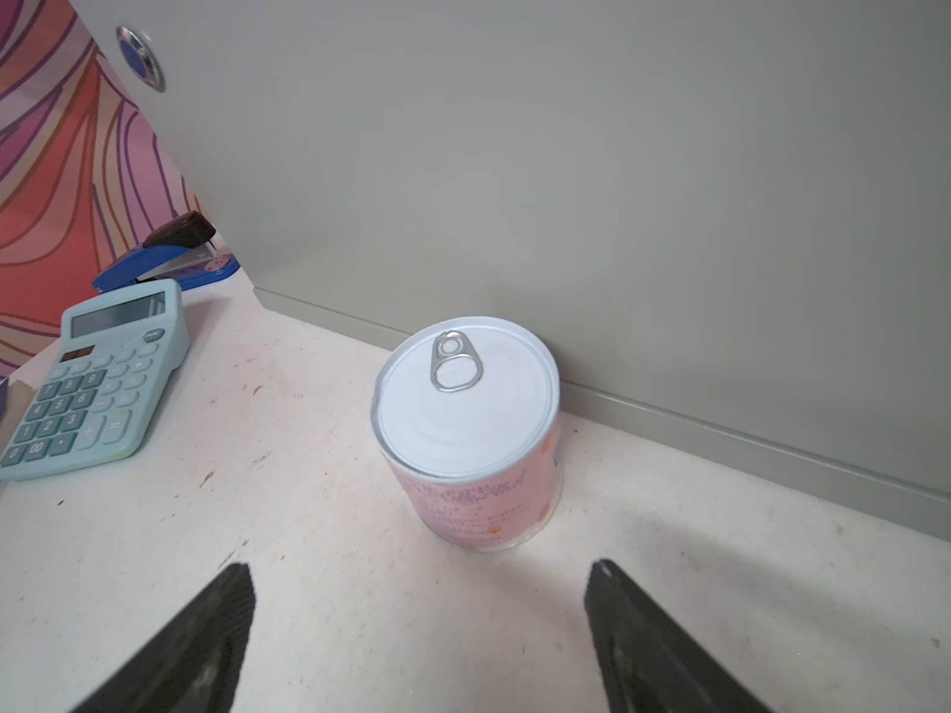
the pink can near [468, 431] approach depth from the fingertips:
6 centimeters.
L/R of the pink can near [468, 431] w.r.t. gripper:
Right.
